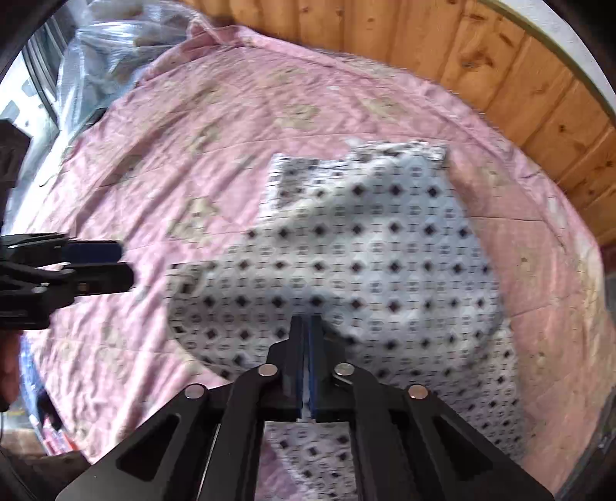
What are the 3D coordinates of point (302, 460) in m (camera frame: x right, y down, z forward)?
(-0.001, 0.118, 0.105)

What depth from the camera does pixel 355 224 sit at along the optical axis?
11.8 cm

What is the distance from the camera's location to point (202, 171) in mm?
219

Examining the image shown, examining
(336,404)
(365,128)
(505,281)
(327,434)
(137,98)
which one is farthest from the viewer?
(137,98)

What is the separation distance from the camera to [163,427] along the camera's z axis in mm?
47

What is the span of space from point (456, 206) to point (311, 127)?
180mm

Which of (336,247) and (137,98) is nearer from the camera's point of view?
(336,247)

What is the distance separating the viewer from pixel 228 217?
0.202 metres

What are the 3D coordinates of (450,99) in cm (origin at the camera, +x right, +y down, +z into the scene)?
(19.7, -22.0, 21.8)

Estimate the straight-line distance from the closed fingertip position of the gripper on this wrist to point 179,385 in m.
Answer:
0.131

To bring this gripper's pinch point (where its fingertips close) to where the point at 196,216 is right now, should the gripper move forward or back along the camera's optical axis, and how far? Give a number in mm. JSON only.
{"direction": "forward", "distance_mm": 75}

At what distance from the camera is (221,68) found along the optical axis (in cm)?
28.2

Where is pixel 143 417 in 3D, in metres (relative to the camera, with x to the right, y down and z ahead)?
(-0.156, 0.150, 0.151)

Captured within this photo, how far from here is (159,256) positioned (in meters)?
0.195

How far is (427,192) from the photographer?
11.2 centimetres

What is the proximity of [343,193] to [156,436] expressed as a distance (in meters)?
0.127

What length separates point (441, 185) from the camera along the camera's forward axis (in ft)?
0.364

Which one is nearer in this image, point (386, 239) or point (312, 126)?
point (386, 239)

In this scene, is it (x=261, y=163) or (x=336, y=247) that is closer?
(x=336, y=247)

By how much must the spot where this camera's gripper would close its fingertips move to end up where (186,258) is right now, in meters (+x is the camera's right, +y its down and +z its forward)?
(-0.106, -0.040, 0.064)

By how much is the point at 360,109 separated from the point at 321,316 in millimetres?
245

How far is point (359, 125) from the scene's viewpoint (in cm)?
22.5

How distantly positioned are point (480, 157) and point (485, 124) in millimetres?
65

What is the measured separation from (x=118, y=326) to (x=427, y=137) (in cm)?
38.9

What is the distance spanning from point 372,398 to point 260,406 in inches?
1.32

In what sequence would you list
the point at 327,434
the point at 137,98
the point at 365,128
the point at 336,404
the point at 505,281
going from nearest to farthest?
1. the point at 336,404
2. the point at 327,434
3. the point at 505,281
4. the point at 365,128
5. the point at 137,98

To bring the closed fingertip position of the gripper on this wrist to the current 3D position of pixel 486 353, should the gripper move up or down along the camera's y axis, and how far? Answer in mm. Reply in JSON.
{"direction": "down", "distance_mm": 22}
